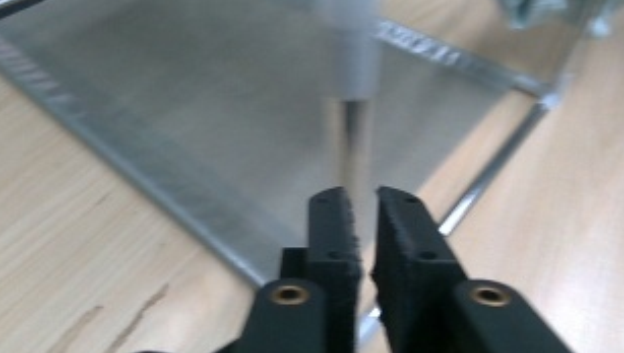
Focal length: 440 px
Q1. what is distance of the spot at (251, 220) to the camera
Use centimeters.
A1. About 28.0 cm.

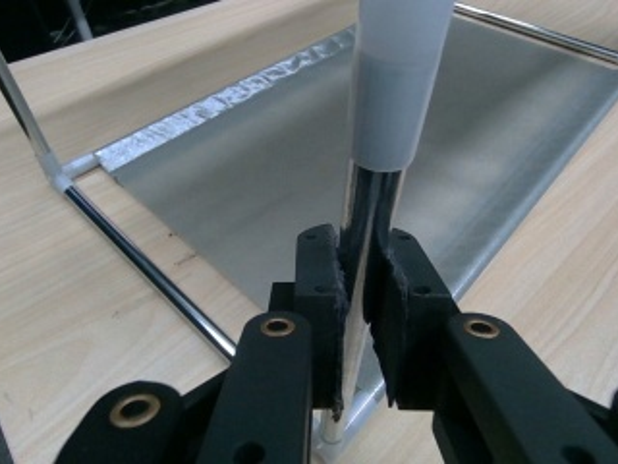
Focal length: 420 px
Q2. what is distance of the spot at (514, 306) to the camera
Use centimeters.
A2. About 24.2 cm.

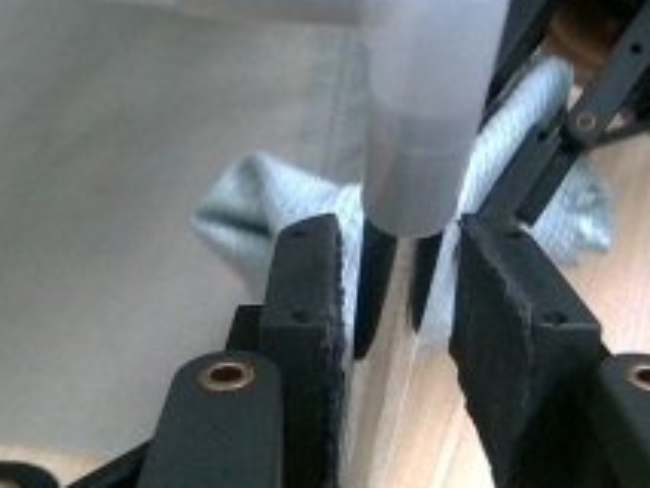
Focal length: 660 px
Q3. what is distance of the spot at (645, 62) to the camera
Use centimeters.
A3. About 16.7 cm.

